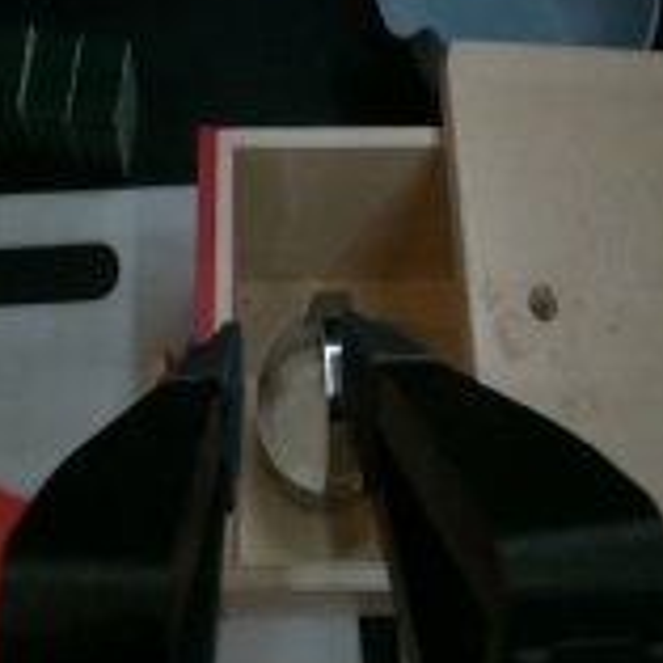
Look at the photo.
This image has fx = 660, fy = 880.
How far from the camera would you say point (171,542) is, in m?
I'd estimate 0.07 m.
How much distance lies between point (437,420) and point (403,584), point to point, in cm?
Around 3 cm, point to point.
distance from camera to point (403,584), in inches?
Roughly 5 in.
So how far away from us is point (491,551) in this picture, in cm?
8 cm or so.
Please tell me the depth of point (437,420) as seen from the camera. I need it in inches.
4 in or so.
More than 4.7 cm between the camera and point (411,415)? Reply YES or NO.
YES
